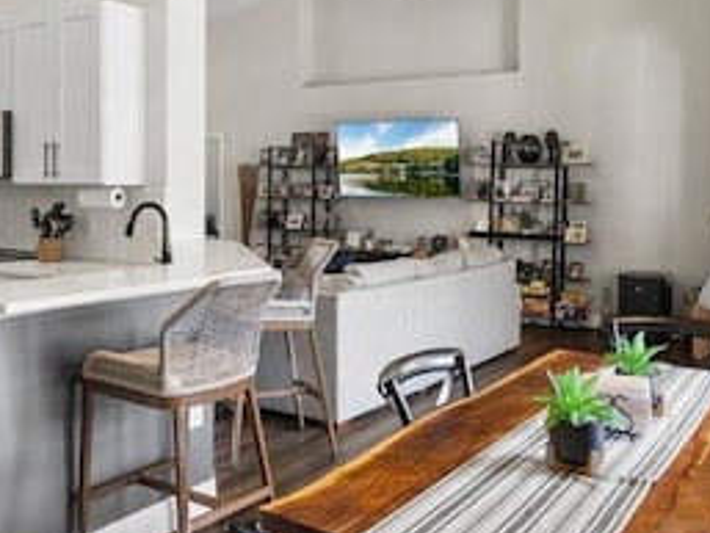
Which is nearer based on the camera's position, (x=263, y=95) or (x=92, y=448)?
(x=92, y=448)

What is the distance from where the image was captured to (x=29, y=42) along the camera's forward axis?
4969 mm

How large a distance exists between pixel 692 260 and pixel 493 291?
244cm

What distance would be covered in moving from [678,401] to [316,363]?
2224 mm

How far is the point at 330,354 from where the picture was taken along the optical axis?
4960 mm

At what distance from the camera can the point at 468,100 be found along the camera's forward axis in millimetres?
8894

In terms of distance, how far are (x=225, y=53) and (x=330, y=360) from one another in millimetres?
6385

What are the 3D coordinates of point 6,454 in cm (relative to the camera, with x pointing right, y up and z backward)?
(-116, -61, -286)

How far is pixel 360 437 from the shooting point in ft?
15.9

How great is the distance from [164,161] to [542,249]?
16.7 ft

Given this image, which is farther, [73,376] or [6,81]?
[6,81]

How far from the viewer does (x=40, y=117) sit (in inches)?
195

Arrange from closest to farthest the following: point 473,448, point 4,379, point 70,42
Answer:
point 473,448, point 4,379, point 70,42

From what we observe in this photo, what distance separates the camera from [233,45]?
10227 mm

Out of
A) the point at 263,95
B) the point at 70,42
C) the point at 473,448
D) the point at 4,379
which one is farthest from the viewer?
the point at 263,95

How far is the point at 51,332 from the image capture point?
2988 millimetres

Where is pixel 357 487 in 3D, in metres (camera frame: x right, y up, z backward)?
(0.00, -0.47, -1.89)

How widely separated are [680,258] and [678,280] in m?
0.21

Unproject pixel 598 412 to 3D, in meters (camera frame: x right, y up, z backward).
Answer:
(0.54, -0.32, -1.98)

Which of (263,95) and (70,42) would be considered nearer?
(70,42)

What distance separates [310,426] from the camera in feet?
16.5

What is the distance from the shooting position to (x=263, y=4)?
9952 mm

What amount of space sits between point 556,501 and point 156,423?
207 cm
